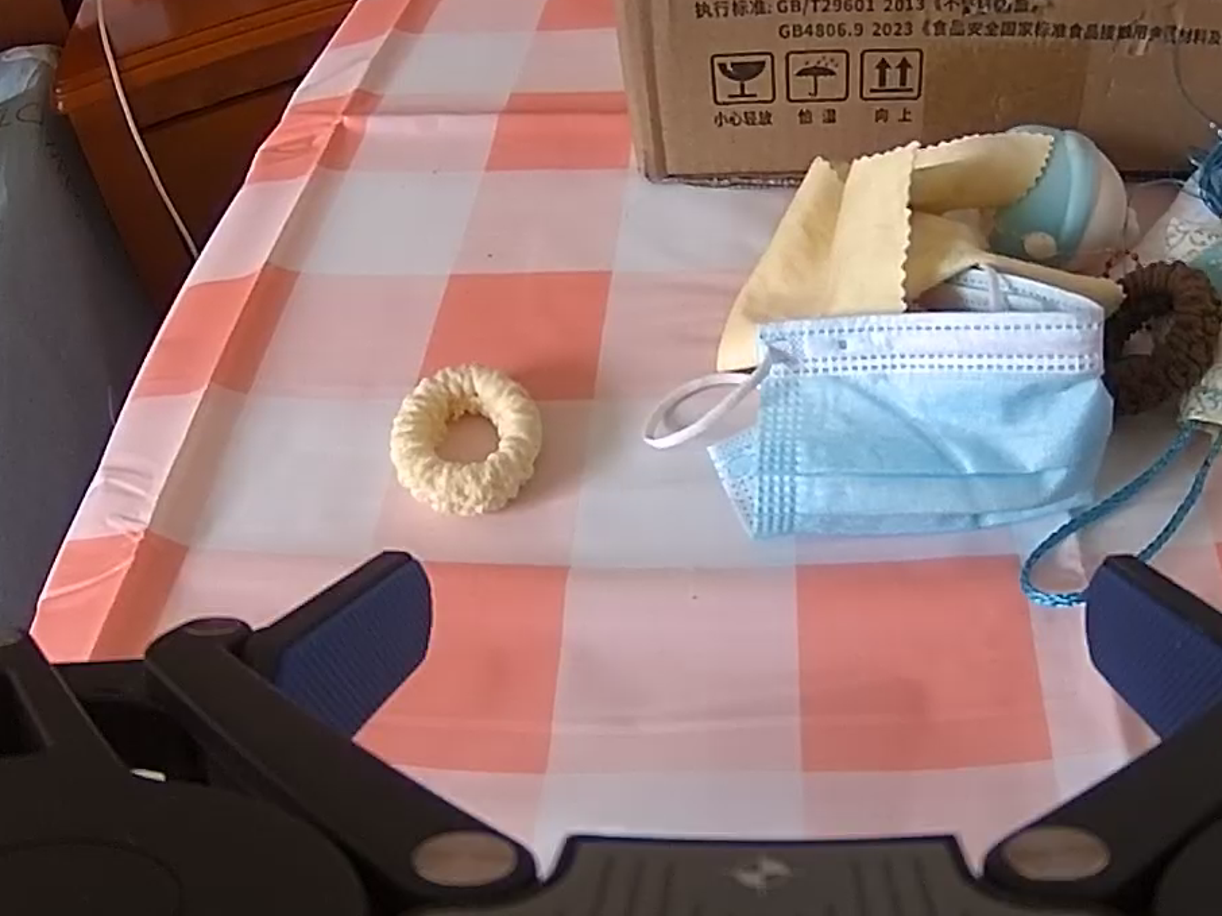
<question>Would moving the gripper leftward in the image take it from the surgical mask toward the cream scrunchie?</question>
<answer>Yes.</answer>
<question>Which sideways nudge to the surgical mask is the risky one with the cream scrunchie nearby, right or left from the camera's view?</question>
<answer>Left.</answer>
<question>If a marble started at the yellow cloth at (x=873, y=231) and rolled straight toward the left edge of the photo, would it cross the photo's centre line?</question>
<answer>Yes.</answer>
